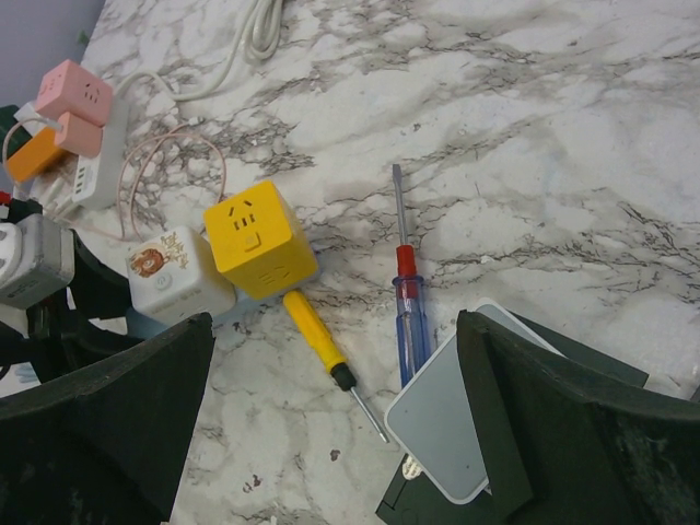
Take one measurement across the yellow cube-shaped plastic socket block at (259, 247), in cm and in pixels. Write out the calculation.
Physical size ≈ 7.9 cm
Endpoints: (234, 197), (280, 290)
Size in pixels = √((280 − 234)² + (290 − 197)²) = 104 px
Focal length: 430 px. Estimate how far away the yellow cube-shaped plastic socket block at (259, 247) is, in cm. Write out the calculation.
Depth = focal length × physical size / size in pixels = 430 × 7.9 / 104 = 32.7 cm
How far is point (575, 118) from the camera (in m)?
0.307
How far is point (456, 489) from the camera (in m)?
0.239
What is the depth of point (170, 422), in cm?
11.4
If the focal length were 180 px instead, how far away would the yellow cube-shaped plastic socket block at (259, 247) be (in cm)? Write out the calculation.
Depth = focal length × physical size / size in pixels = 180 × 7.9 / 104 = 13.7 cm
